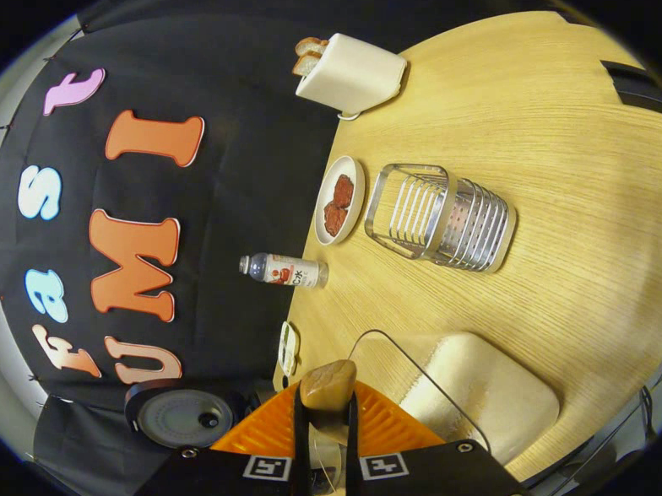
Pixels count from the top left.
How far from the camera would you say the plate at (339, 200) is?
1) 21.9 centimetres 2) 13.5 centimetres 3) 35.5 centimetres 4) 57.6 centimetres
4)

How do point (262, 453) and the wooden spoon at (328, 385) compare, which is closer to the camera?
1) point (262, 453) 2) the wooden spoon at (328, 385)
1)

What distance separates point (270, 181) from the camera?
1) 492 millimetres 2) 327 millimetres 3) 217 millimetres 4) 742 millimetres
4)

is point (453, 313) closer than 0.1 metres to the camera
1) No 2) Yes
1)

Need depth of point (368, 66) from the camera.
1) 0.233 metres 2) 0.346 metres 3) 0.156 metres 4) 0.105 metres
2)

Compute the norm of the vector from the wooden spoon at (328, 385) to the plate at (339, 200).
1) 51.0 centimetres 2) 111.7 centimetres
1)

